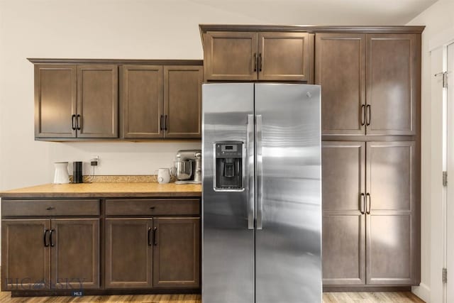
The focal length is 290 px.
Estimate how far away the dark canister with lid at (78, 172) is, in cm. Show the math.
Edges: (77, 161), (77, 183)
Actual size: about 24.2 cm
Size in pixels = 183 - 161 = 22 px
Distance from the camera = focal length * actual size / size in pixels = 290 * 24.2 / 22 = 319.0 cm
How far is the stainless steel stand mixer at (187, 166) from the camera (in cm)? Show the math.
Edges: (187, 149), (187, 183)
Actual size: about 35.8 cm
Size in pixels = 183 - 149 = 34 px
Distance from the camera = focal length * actual size / size in pixels = 290 * 35.8 / 34 = 305.4 cm
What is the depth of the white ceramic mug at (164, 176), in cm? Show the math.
Edges: (163, 167), (163, 183)
Actual size: about 17.1 cm
Size in pixels = 183 - 167 = 16 px
Distance from the camera = focal length * actual size / size in pixels = 290 * 17.1 / 16 = 309.9 cm
